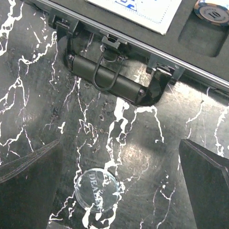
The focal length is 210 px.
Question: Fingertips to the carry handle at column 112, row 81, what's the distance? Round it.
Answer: I'd put it at 10 centimeters.

